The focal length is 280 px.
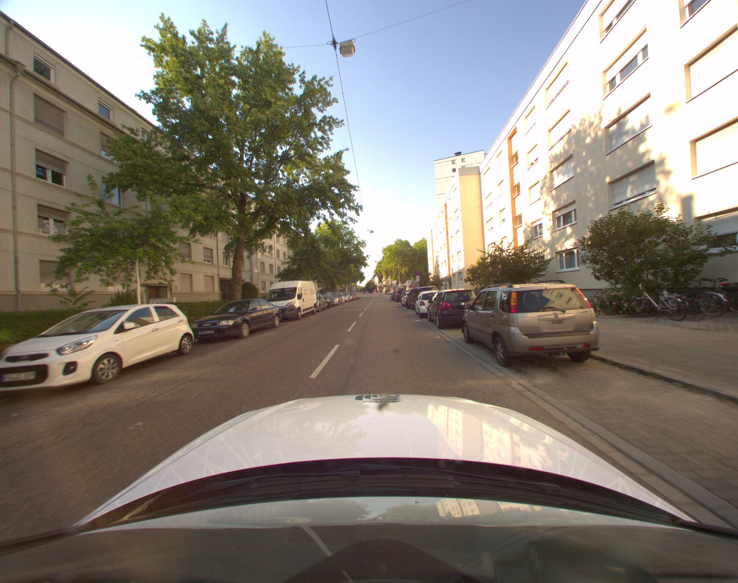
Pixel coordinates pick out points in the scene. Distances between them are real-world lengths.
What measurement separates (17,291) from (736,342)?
2642 cm

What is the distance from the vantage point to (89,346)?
16.7ft

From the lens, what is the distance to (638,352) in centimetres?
523

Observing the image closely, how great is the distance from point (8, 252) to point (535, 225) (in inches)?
1256

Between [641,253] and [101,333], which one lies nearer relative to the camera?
[101,333]

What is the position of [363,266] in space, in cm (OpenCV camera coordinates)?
(-252, -530, 6233)

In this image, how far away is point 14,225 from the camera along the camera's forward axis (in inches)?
549

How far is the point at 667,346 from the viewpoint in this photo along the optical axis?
546 cm

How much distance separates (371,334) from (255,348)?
3765 millimetres

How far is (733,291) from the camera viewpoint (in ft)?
26.1

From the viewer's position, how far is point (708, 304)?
26.7ft

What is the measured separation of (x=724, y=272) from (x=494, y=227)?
855 inches

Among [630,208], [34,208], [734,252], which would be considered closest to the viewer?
[734,252]

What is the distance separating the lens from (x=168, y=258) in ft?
44.5

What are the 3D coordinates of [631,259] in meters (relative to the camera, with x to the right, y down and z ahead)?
(10.00, -1.16, 10.75)

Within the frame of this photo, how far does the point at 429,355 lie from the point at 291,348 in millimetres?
3652

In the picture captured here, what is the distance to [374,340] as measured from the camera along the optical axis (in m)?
8.34

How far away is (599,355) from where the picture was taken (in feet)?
17.3

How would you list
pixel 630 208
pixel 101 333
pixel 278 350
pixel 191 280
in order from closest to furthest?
pixel 101 333 → pixel 278 350 → pixel 630 208 → pixel 191 280

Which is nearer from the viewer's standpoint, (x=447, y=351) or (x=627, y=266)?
(x=447, y=351)

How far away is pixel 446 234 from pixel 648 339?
39.9 metres

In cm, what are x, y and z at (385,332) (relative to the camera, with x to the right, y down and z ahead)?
(39, 152, 990)

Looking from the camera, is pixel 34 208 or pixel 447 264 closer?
pixel 34 208
